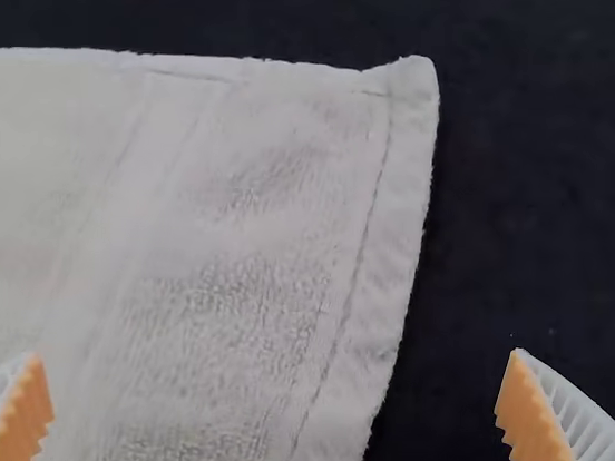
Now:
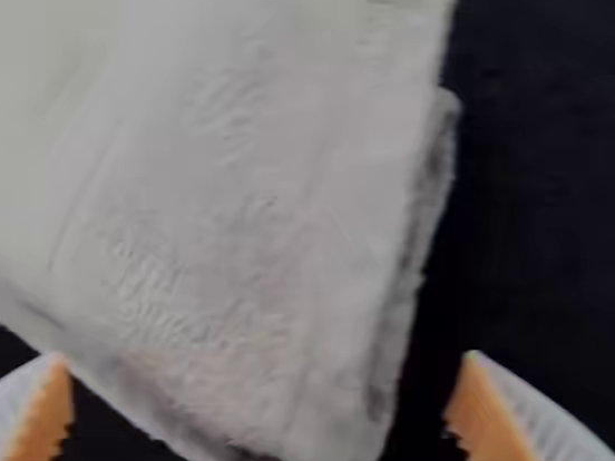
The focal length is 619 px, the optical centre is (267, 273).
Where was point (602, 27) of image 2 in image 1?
out of view
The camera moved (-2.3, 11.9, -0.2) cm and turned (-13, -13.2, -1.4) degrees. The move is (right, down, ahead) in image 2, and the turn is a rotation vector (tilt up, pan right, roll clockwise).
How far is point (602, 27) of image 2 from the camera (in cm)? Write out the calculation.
Same point in image 1: out of view, so can't triangulate
Estimated depth ≈ 11.5 cm
